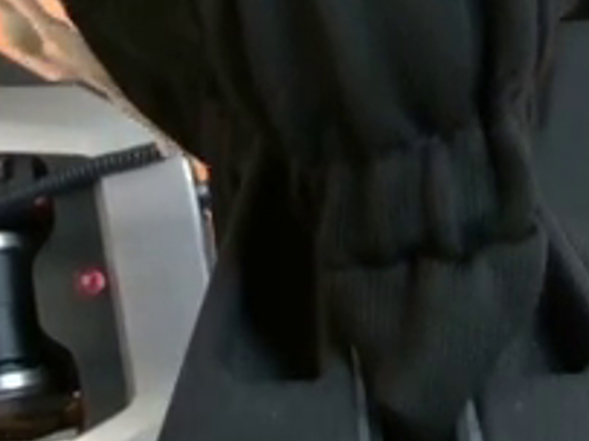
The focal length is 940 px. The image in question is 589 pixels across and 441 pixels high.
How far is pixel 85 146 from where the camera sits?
100.3cm

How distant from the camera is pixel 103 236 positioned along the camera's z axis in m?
0.976

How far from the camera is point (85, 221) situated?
986mm

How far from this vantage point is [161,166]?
984 mm

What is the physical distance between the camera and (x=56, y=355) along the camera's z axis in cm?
102.5

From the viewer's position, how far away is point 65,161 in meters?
1.004
